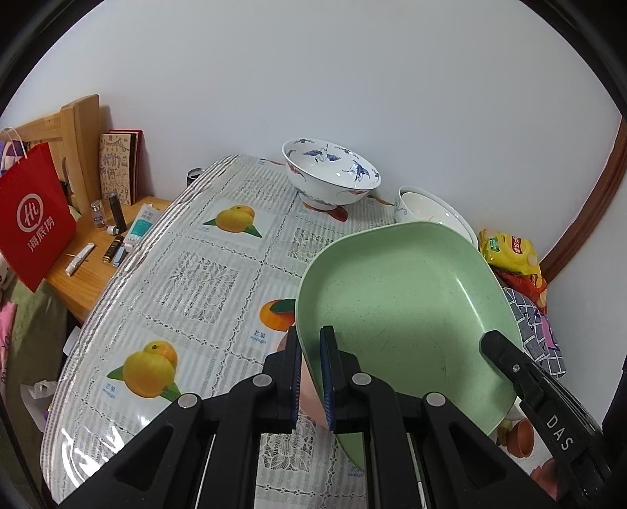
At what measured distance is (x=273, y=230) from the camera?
1.131 feet

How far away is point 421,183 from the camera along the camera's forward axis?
18.59 inches

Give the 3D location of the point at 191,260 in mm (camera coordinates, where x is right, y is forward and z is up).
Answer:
(-144, 271, 15)

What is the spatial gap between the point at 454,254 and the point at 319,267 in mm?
101

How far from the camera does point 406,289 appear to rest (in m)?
0.150

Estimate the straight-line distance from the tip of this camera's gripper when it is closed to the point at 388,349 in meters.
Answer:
0.048

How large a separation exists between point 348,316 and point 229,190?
333 millimetres

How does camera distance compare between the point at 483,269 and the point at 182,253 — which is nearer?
the point at 483,269

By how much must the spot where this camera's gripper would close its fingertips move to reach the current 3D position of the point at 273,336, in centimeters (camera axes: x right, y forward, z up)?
(-3.7, 11.4, -3.2)

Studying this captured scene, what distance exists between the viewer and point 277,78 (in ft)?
1.178

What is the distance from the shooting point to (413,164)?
44.7 centimetres

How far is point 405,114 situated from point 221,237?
41.3 cm

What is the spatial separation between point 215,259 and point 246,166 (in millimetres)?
254

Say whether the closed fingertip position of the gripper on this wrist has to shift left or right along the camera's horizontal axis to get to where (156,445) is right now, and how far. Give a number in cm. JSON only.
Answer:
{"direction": "left", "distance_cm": 4.3}

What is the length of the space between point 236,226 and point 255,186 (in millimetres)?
118

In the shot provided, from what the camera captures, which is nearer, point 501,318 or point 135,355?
point 501,318

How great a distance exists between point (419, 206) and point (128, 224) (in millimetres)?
701

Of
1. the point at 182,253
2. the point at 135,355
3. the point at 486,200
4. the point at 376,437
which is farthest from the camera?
the point at 486,200

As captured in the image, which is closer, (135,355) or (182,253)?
(135,355)

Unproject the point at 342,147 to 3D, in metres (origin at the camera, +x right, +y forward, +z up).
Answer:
(0.067, 0.437, 0.252)

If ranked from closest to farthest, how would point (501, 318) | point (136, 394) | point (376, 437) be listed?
point (376, 437) → point (501, 318) → point (136, 394)

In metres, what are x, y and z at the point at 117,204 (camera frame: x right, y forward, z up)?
(-0.442, 0.408, 0.157)

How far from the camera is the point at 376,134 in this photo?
0.419 meters

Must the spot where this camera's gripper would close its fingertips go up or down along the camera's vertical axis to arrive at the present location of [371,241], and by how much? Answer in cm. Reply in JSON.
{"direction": "up", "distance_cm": 5.4}

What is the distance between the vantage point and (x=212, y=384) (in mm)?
194

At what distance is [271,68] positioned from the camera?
0.343 m

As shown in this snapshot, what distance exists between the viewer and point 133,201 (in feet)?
1.735
